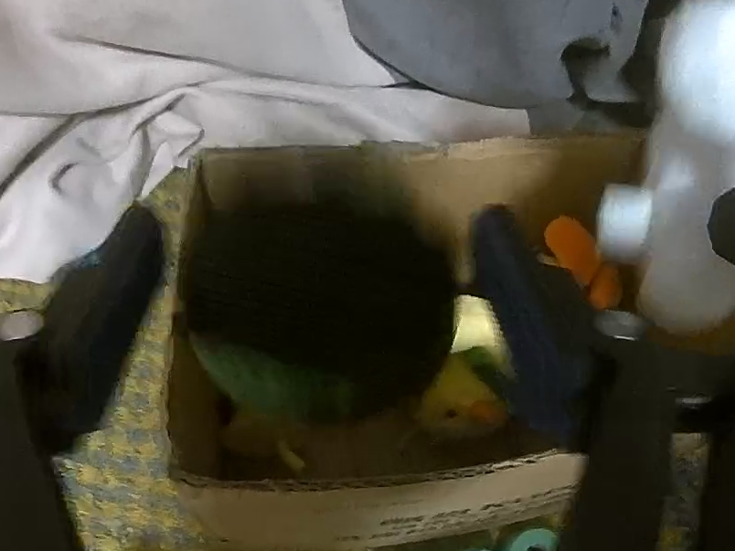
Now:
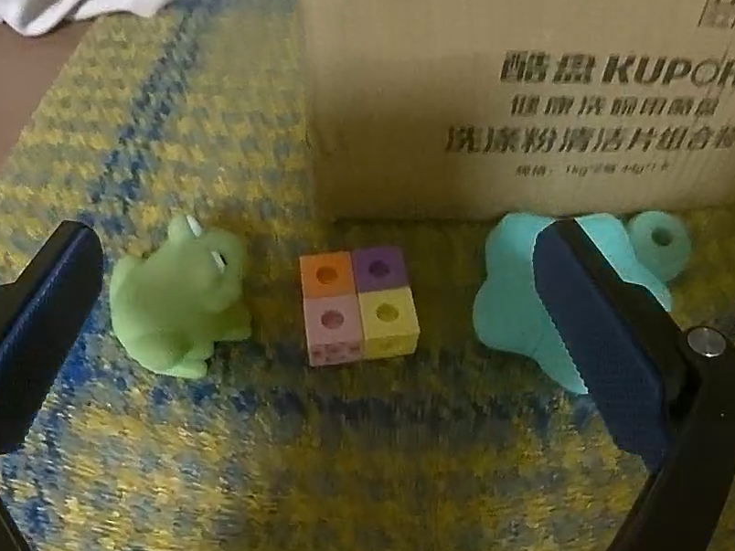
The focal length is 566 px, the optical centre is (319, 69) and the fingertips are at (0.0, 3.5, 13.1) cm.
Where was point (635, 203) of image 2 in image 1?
[515, 524]
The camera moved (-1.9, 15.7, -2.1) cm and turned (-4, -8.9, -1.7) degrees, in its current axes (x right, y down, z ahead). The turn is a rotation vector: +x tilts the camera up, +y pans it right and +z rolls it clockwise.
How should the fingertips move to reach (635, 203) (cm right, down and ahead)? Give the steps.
Same point in image 1: (515, 524)
Lens distortion: too large to triangulate
Depth ~ 22.1 cm
Right of the camera ~ 14.3 cm
Down from the camera ~ 6.0 cm
Offset = (right, down, depth) - fingertips = (14.3, 6.0, 22.1) - (0.0, 3.5, 13.1) = (14.3, 2.5, 9.0) cm
Would the fingertips close on that exact spot? no
